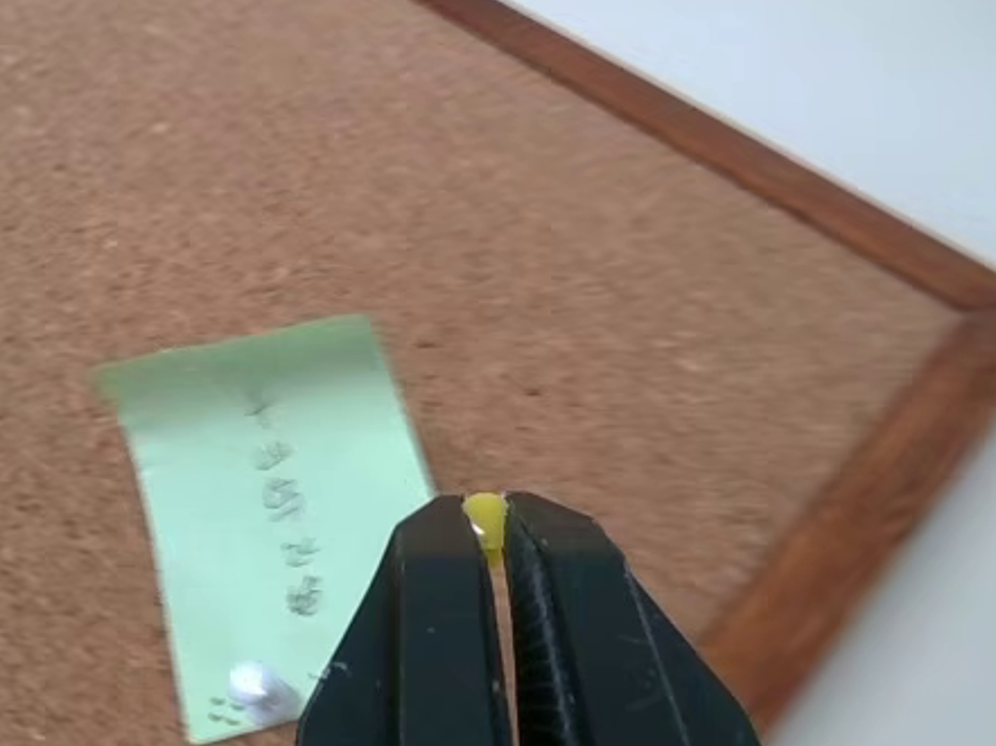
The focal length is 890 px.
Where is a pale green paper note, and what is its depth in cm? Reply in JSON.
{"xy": [274, 441], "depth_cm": 17.3}
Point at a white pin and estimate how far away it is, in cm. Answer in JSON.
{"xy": [267, 701], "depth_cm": 14.2}
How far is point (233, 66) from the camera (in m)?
0.245
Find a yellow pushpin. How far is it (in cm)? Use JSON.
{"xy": [493, 516], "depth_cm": 10.4}
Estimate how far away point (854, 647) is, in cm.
16.3
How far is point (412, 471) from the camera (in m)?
0.171
